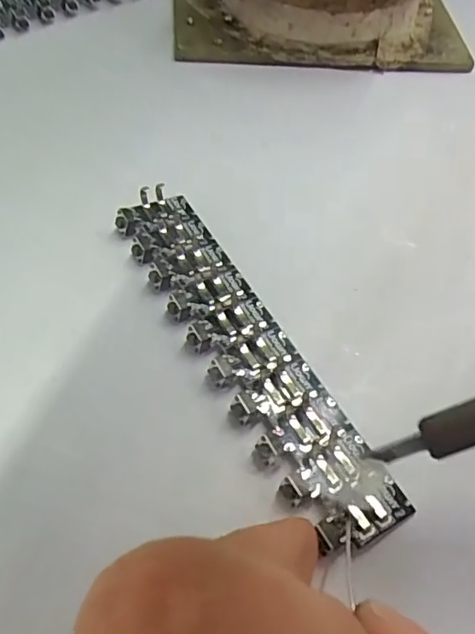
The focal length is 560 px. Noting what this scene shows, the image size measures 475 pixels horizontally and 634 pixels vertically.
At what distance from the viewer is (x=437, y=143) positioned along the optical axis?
360 millimetres

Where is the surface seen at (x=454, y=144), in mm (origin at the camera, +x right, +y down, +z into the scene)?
(139, -111, 358)

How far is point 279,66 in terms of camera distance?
0.22 metres

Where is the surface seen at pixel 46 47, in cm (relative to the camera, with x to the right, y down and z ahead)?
(-7.4, -10.5, 21.6)

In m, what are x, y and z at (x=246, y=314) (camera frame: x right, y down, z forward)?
(0.002, -0.001, 0.147)

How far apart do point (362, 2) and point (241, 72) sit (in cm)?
5.1

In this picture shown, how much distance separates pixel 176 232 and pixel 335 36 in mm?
114

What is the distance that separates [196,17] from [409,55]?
88 millimetres

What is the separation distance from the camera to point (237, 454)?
0.13 m

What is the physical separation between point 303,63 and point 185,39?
4.7 cm

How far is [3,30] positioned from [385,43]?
0.15 meters

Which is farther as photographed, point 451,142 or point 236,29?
point 451,142

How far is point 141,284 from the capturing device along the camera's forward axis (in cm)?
15.3

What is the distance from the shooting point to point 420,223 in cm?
41.5

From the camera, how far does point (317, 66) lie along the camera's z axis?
222mm

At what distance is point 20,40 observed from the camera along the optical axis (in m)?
0.21

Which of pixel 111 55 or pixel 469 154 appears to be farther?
pixel 469 154

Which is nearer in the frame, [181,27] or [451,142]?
[181,27]

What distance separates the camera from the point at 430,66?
0.742 ft

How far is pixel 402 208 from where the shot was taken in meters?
0.40
